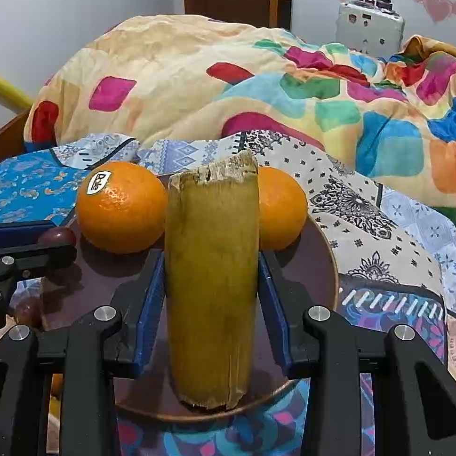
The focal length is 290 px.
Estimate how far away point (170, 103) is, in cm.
46.8
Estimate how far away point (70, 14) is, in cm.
127.8
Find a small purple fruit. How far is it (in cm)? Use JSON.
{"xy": [57, 236], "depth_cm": 15.8}
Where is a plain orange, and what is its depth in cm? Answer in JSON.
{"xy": [280, 208], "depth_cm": 17.5}
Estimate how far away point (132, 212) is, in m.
0.175
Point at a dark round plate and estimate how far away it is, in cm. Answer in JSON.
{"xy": [311, 267], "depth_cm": 17.6}
